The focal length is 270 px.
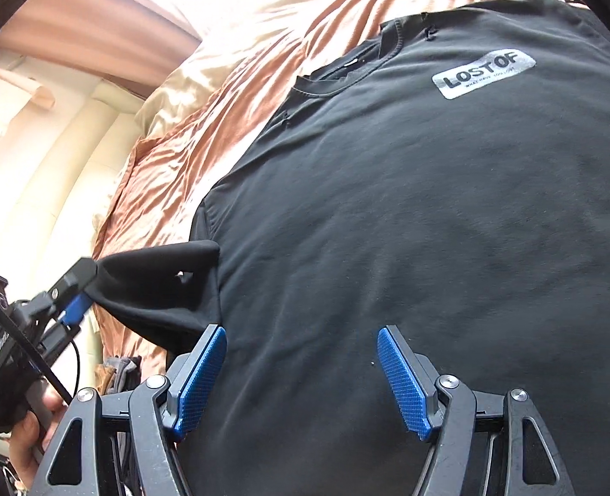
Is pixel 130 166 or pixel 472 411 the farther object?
pixel 130 166

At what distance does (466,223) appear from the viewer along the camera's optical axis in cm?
14.3

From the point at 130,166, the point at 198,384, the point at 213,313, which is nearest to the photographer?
the point at 198,384

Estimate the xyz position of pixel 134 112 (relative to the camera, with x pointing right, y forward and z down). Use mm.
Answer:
(-919, 1138, -752)

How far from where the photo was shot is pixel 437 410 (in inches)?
2.57

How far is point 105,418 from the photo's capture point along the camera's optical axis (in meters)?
0.06

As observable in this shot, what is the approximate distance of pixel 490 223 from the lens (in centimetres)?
13.2

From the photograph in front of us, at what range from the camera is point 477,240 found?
135 millimetres

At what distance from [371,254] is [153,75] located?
1.49 m

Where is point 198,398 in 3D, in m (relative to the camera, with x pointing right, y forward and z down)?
(-0.037, 0.079, 0.051)

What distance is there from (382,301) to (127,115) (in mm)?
1573

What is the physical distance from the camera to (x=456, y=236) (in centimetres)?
14.5

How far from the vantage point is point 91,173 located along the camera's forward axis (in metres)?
0.90

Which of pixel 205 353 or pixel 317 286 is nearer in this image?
pixel 205 353

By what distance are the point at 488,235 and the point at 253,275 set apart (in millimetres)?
195

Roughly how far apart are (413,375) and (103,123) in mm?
1562

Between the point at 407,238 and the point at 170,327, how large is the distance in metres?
0.22

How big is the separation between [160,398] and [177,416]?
1.0 centimetres

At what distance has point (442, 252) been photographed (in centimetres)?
14.9

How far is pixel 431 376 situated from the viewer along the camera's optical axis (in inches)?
3.10

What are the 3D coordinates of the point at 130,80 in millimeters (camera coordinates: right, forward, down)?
(-910, 1017, -903)

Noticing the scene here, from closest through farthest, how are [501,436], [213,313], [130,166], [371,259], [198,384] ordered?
[501,436], [198,384], [371,259], [213,313], [130,166]

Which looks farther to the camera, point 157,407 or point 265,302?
point 265,302
